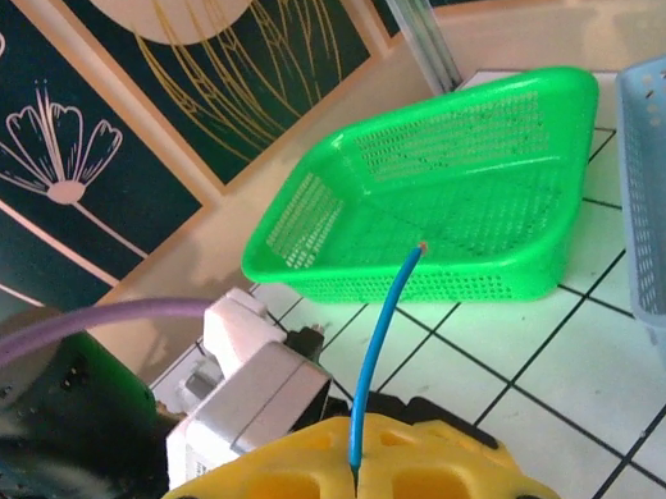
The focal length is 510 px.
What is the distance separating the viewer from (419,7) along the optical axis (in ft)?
2.55

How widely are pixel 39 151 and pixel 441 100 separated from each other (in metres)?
0.49

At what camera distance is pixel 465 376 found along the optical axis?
0.43 m

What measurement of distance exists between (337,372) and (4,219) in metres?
0.45

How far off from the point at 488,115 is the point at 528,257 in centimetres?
25.6

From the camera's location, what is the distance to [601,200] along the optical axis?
48.6 centimetres

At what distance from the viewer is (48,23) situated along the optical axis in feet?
1.93

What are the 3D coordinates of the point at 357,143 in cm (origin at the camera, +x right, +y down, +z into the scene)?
(3.4, -14.0, 67.5)

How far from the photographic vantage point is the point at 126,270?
2.331 ft

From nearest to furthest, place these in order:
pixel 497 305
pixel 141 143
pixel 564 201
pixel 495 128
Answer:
pixel 564 201 → pixel 497 305 → pixel 495 128 → pixel 141 143

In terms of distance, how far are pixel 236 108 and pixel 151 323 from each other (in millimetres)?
336

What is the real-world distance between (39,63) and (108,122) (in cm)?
9.6

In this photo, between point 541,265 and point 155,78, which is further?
point 155,78

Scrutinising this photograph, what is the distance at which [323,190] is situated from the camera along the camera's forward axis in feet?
2.26

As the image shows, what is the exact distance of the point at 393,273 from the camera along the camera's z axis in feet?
1.43

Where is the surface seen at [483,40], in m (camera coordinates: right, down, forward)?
(0.223, -0.310, 0.746)

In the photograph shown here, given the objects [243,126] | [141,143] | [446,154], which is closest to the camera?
[446,154]

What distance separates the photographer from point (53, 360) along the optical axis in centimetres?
17.9

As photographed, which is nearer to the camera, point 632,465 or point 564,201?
point 632,465

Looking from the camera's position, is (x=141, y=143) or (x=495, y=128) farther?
(x=141, y=143)

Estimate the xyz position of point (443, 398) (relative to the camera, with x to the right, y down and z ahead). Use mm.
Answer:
(96, 129, 432)

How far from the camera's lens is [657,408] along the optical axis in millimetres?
334

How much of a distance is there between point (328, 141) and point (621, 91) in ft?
1.16
